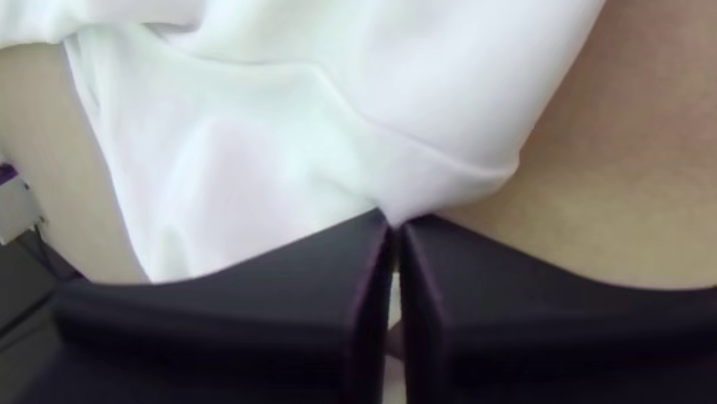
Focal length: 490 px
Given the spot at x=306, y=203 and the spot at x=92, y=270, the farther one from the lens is the spot at x=92, y=270.
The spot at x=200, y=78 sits 137 millimetres from the camera.
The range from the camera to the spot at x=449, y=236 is 82 millimetres.
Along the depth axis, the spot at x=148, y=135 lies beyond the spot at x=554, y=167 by 48 millimetres.
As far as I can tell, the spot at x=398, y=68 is 94 millimetres from the camera.
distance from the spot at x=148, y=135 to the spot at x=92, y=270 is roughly 329 millimetres
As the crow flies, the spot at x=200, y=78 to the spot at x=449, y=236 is 93 millimetres.
